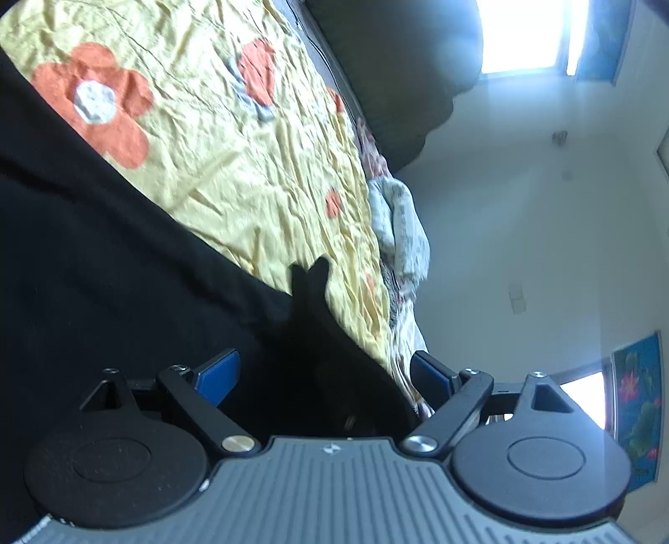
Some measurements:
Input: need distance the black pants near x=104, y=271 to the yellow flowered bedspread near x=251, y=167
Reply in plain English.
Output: From the black pants near x=104, y=271 to the yellow flowered bedspread near x=251, y=167 it is 0.197 m.
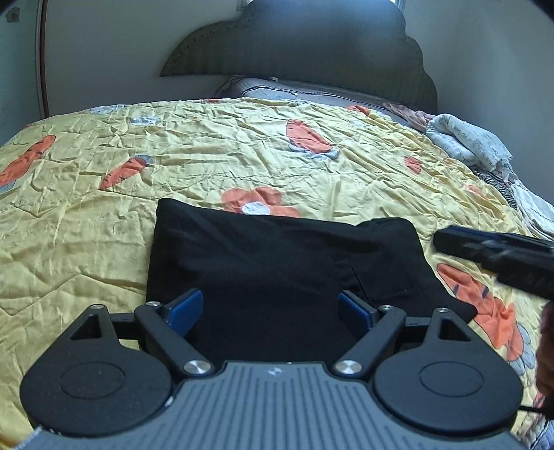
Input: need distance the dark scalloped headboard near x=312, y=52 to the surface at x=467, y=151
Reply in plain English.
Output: From the dark scalloped headboard near x=312, y=52 to the surface at x=467, y=151 it is 1.025 m.
